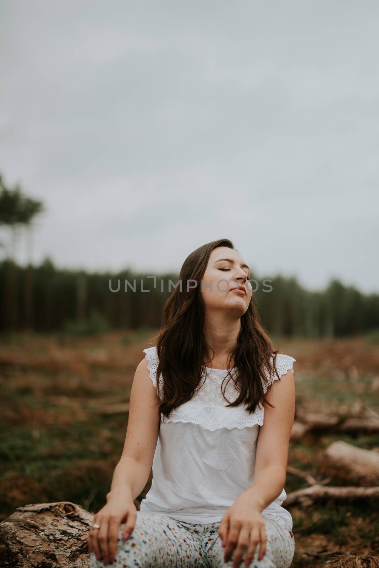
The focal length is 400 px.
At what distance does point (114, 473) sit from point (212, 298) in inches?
40.6

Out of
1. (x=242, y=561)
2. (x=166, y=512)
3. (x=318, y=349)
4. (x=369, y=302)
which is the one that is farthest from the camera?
(x=369, y=302)

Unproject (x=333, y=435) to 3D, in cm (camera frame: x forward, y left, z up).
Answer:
(639, -229, -240)

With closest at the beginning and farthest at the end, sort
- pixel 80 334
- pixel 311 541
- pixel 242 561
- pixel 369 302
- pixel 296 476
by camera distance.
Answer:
pixel 242 561, pixel 311 541, pixel 296 476, pixel 80 334, pixel 369 302

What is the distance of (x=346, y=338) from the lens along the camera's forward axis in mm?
32188

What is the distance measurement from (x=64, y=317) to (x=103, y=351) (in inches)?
1064

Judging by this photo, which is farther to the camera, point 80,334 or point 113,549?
point 80,334

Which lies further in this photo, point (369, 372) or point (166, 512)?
point (369, 372)

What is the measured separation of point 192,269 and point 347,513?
2.67m

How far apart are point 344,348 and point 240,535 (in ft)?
62.2

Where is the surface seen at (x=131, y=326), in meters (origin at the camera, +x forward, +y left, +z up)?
(45.88, 6.62, -4.80)

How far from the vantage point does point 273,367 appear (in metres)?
2.25

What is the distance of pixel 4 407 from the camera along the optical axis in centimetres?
777

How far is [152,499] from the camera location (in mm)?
2154

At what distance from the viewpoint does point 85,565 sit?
2207 millimetres

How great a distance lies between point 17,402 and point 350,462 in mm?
6646

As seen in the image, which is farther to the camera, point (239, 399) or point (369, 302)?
point (369, 302)

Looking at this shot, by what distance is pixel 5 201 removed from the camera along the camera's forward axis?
8430 mm

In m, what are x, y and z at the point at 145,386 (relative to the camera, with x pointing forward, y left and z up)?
(2.24, 0.25, -0.57)

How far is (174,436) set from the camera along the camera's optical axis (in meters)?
2.16

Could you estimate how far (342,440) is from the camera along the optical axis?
20.1ft

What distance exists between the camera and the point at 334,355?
59.4 feet

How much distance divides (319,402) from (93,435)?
509 cm
